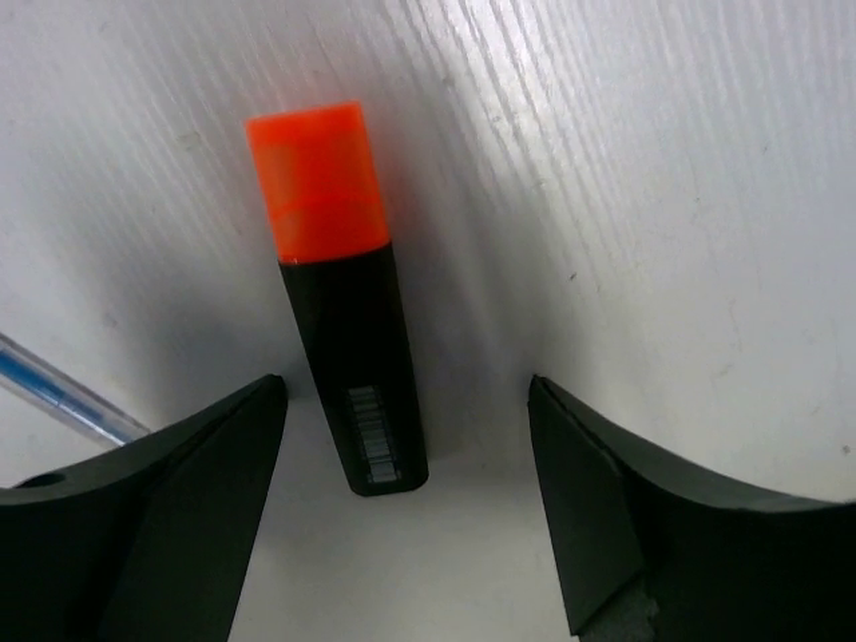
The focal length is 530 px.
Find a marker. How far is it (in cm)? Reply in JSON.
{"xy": [310, 154], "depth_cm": 11.0}
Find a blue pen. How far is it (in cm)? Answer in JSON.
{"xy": [28, 375], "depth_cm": 14.7}
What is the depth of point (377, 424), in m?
0.140
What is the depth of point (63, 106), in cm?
12.1
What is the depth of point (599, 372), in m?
0.150
